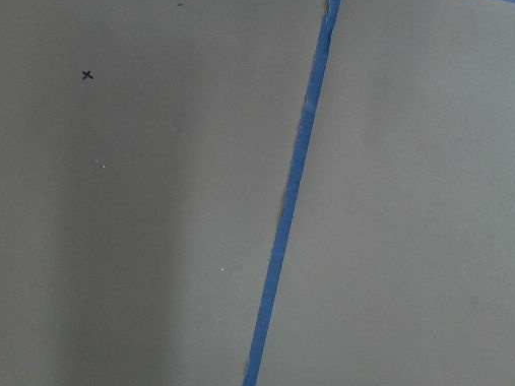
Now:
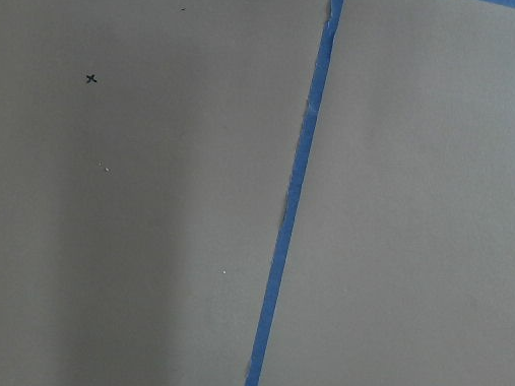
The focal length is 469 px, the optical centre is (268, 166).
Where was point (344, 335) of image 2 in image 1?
[343, 333]
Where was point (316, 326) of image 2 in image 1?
[315, 324]
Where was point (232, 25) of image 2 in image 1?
[229, 21]
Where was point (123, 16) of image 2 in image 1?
[119, 12]
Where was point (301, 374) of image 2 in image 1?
[299, 372]
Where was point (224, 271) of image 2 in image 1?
[222, 269]
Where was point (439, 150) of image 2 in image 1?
[438, 146]
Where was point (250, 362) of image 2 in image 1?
[248, 360]
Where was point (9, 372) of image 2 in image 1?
[6, 370]
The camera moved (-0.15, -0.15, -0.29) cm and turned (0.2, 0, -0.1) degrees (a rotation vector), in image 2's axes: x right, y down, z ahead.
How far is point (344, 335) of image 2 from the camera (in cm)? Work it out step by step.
Match in image 1: (343, 333)
Lens distortion: small
With the camera's turn undone = (343, 333) rotated by (-0.2, 0, 0.1) degrees = (343, 335)
Parallax in x = 343 - 344 = -1 px, too small to triangulate
Depth ~ 37.4 cm
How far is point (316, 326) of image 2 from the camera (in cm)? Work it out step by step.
Match in image 1: (315, 324)
Lens distortion: small
With the camera's turn undone = (315, 324) rotated by (-0.2, 0, 0.1) degrees = (315, 326)
Parallax in x = 315 - 316 = -1 px, too small to triangulate
Depth ~ 37.3 cm
